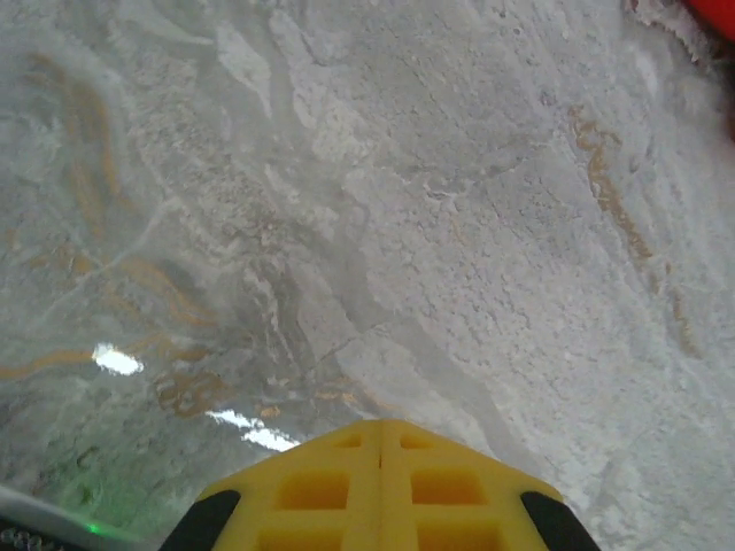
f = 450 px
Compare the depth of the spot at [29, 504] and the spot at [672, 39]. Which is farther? spot at [672, 39]
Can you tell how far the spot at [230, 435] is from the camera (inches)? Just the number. 6.2
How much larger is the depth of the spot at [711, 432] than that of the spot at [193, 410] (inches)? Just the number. 1.8
